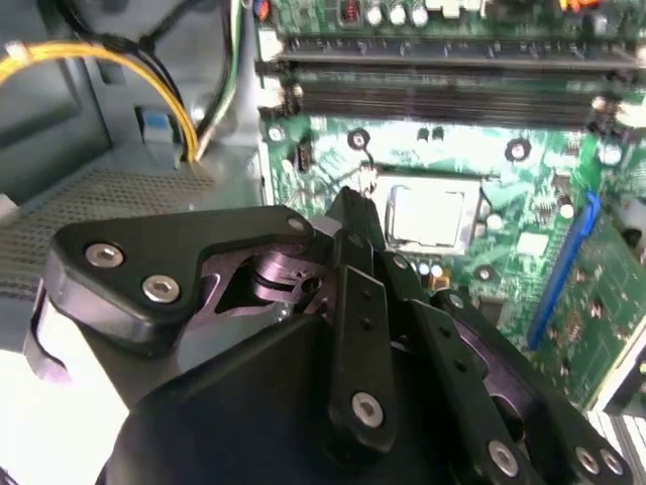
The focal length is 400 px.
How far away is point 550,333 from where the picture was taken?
21.1 cm

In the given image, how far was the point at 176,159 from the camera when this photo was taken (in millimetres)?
214

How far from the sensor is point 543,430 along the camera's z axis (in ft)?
0.284

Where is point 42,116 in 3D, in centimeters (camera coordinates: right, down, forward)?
(-14.2, -6.3, 20.1)

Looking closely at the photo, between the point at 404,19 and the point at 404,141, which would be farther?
the point at 404,141

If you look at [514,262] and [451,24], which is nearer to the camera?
[451,24]

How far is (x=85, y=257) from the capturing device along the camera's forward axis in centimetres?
6.9

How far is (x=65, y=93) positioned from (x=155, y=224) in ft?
0.586

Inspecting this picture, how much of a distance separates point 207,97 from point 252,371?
0.608ft

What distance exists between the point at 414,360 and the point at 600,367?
0.399 ft

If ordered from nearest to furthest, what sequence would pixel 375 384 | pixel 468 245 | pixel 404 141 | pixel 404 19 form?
pixel 375 384 → pixel 404 19 → pixel 404 141 → pixel 468 245

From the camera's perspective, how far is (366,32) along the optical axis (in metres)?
0.170

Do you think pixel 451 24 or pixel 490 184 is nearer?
pixel 451 24

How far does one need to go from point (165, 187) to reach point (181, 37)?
78 mm

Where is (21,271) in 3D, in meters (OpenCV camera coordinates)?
(-0.109, 0.011, 0.143)

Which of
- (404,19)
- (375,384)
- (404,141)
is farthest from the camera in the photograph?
(404,141)

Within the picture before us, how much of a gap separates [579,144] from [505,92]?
0.044 metres

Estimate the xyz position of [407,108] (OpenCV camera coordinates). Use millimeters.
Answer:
(39, -60, 182)

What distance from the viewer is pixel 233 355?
7.1 cm

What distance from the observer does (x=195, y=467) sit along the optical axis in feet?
0.168

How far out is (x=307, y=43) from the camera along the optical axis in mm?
166

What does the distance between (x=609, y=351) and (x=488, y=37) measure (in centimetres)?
13.6

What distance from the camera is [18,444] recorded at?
155 mm
